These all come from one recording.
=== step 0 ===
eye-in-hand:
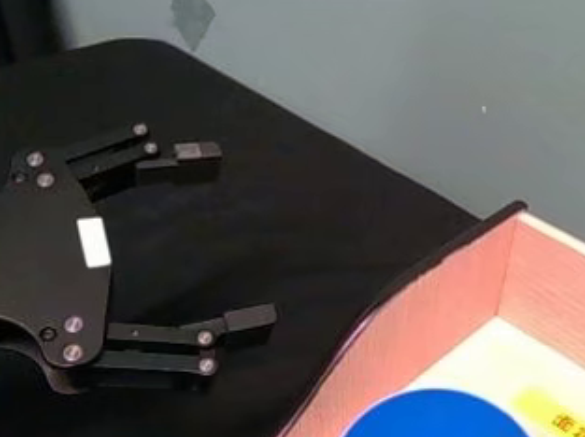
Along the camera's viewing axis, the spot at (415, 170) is 55.8 cm out.
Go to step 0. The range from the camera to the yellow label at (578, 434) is 25.6 cm.
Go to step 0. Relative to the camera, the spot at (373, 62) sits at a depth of 55.0 cm.
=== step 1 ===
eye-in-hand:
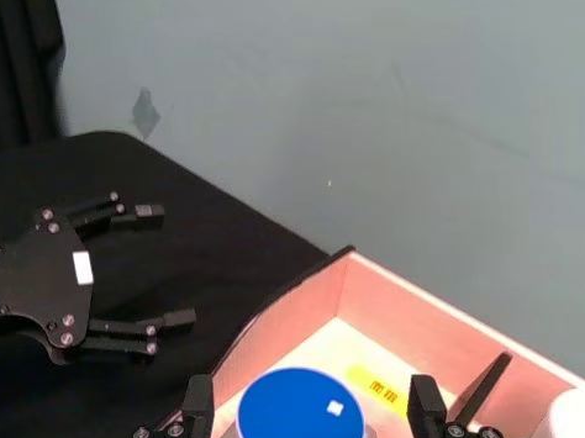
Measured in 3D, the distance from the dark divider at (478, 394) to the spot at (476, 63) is 25.6 cm.
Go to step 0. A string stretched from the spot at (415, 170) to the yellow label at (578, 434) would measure 32.3 cm.
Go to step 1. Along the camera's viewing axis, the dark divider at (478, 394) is 22.7 cm out.
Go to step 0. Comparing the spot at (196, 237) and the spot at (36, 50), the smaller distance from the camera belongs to the spot at (196, 237).
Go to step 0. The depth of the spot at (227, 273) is 47.0 cm.
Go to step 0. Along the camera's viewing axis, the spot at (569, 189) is 45.2 cm out.
